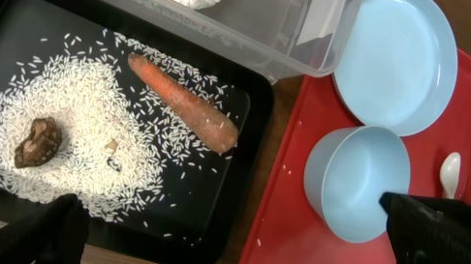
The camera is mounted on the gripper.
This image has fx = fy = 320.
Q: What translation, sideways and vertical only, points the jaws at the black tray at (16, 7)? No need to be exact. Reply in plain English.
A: Slide 0.20 m to the left and 0.02 m up.
